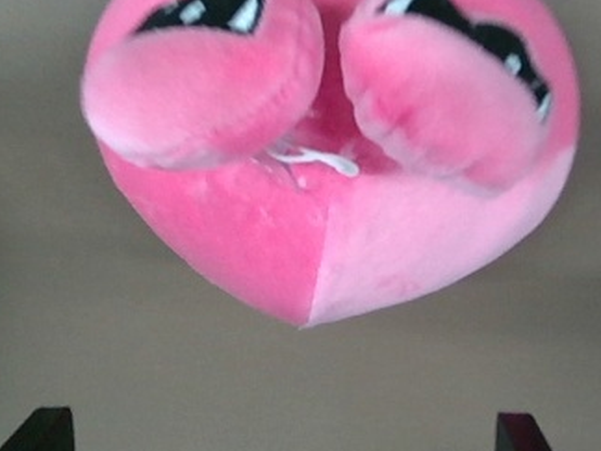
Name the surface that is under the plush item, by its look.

A plain grey-brown surface

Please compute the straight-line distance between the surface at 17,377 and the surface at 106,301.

Just about 76 mm.

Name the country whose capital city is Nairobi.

Kenya

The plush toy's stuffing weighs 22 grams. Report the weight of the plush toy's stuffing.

22 grams

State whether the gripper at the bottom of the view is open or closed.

The gripper is open.

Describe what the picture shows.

A pink plush toy with two rounded, padded parts bearing black and white patches sits against a plain grey-brown surface, with two dark gripper tips at the bottom corners.

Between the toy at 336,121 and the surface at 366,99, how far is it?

Looks like 28 mm.

